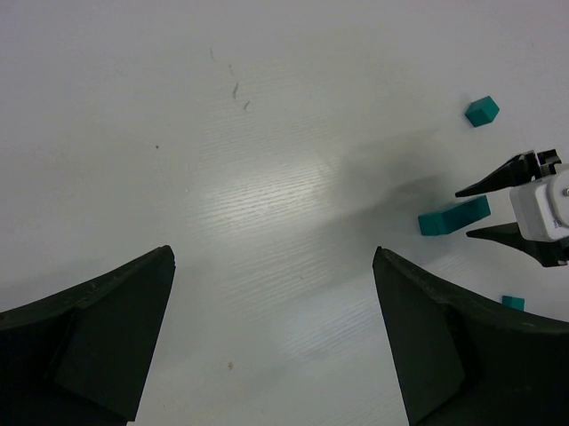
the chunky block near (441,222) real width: 28 mm
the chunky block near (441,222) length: 86 mm
